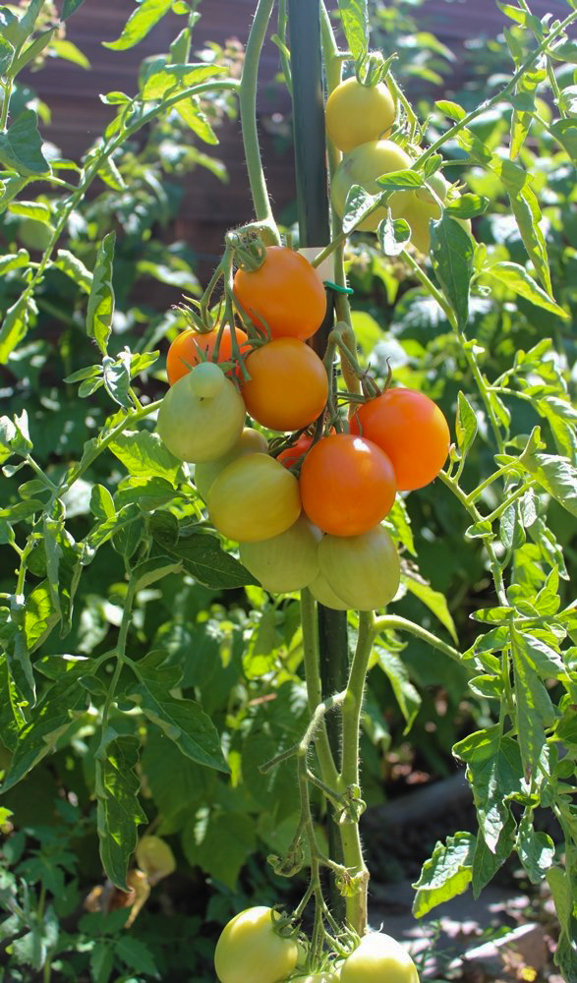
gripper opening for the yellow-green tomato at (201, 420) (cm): 4.9
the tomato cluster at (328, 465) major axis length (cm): 20.5
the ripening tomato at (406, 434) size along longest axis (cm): 5.7
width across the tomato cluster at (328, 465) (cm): 13.5
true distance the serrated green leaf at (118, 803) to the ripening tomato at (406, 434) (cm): 28.6
